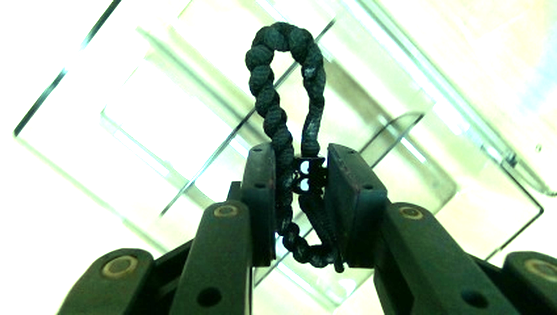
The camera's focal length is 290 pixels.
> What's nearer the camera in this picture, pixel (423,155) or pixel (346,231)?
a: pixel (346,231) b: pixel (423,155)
a
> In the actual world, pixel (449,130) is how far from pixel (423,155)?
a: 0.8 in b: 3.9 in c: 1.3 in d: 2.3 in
a
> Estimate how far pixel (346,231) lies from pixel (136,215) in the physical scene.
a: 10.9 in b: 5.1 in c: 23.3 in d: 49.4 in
b
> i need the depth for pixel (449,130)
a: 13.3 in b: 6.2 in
b
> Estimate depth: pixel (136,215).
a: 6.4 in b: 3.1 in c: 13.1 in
a
